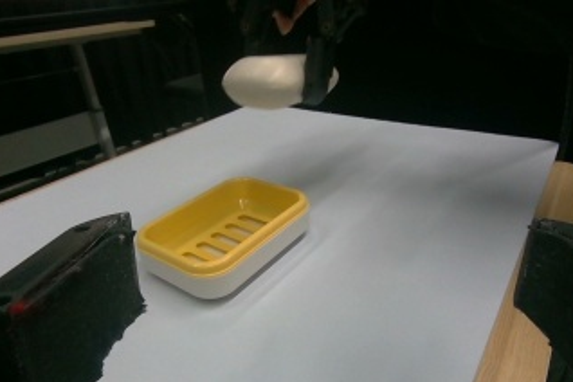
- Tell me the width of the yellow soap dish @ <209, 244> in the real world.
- approximately 135 millimeters
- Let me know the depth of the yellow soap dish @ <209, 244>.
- approximately 333 millimeters
